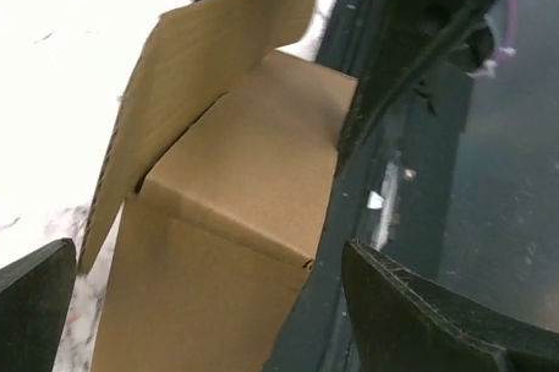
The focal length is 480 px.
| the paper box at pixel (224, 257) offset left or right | Right by 0.2 inches |
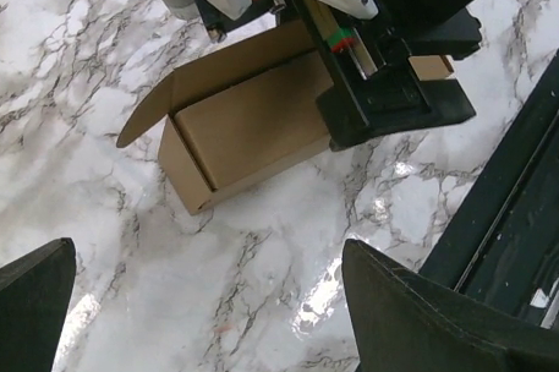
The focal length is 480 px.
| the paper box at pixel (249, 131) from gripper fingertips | 5.2 inches |
